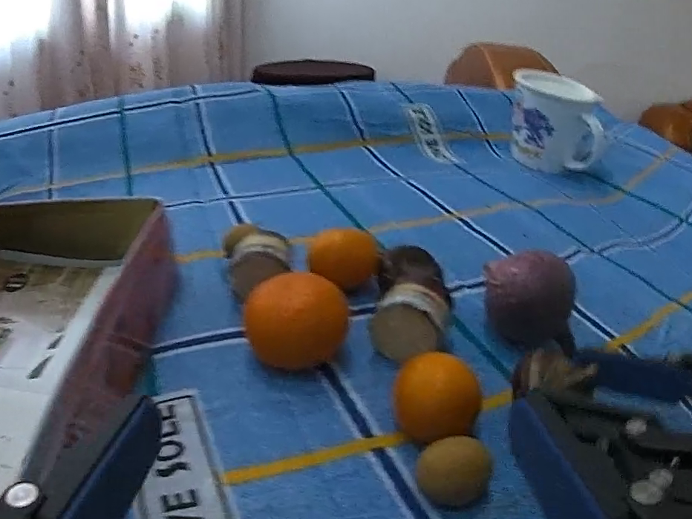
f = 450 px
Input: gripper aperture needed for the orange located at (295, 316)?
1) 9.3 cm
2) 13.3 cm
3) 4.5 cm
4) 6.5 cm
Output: 3
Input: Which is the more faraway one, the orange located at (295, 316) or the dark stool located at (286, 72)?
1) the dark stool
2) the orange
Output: 1
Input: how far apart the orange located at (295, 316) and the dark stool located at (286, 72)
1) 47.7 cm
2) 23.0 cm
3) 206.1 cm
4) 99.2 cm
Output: 3
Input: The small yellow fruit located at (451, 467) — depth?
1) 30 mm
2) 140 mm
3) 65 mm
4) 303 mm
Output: 2
